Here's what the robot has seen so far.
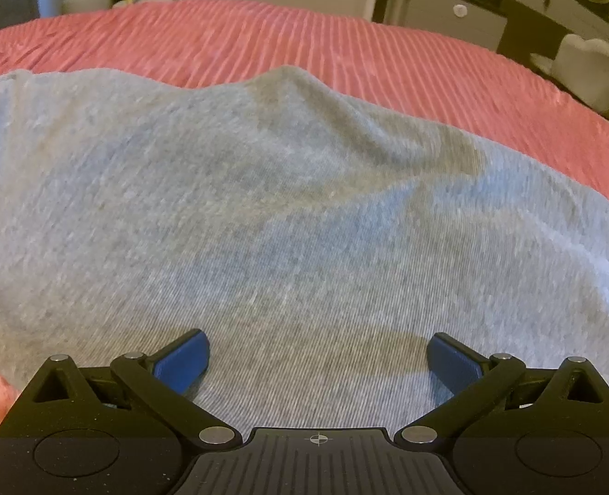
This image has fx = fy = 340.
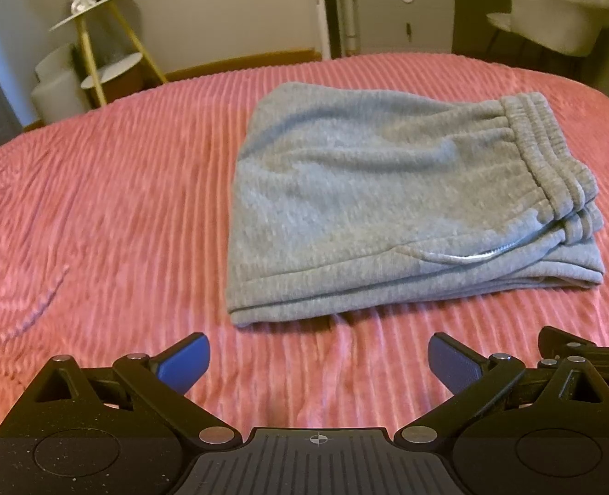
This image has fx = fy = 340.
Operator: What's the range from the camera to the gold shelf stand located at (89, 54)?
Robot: 130.5 centimetres
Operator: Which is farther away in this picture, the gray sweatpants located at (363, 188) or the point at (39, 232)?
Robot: The point at (39, 232)
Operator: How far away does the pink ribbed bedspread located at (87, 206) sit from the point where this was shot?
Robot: 40.8 centimetres
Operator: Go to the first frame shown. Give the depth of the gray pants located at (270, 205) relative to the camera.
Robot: 17.2 centimetres
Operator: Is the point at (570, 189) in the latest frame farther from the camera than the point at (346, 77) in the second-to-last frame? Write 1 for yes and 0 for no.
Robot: 0
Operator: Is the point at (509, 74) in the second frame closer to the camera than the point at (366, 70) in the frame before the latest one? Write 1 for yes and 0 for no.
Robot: 0
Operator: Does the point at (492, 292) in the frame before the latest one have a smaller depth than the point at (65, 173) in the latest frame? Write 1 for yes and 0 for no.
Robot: 1
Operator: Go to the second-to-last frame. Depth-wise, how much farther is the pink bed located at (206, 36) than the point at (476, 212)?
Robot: 17.6 centimetres
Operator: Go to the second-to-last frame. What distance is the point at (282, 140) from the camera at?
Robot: 19.1 centimetres
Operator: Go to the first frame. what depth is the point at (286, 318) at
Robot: 13.8 centimetres
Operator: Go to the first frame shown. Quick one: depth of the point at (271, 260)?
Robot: 15.4 centimetres
